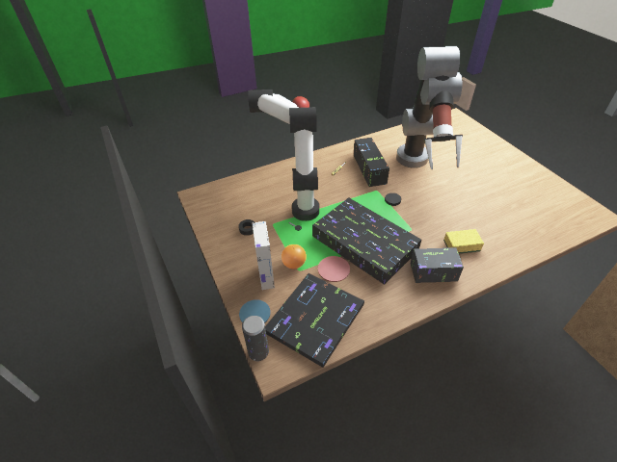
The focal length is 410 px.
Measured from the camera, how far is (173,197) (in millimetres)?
2720

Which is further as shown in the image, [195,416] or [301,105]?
[301,105]

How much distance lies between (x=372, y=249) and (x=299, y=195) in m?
0.301

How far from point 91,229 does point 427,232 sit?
2091 mm

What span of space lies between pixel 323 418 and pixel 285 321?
844 millimetres

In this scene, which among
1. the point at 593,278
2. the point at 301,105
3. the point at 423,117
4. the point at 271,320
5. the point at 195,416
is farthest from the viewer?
the point at 593,278

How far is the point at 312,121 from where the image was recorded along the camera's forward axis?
3.924 feet

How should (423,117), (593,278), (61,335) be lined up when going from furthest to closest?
(593,278), (61,335), (423,117)

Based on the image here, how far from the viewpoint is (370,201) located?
1448 millimetres

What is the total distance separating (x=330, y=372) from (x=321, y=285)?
847 mm

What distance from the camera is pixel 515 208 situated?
1.414 metres

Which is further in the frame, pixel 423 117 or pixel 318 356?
pixel 423 117

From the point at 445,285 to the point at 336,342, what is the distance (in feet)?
1.241

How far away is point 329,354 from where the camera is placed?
1021 mm

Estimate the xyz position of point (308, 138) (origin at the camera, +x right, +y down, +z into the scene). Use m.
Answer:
(0.001, -0.279, 1.230)

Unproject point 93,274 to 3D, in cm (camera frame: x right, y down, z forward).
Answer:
(-118.8, 24.3, 227.4)

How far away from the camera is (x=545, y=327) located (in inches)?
78.92

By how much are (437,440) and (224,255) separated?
1.158m

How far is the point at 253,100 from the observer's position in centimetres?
134.6

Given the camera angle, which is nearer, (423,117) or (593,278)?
(423,117)

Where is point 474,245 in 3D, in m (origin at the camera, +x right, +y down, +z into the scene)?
(0.508, 0.046, 1.254)

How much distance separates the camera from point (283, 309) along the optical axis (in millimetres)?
1116

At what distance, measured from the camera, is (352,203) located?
1.362 m
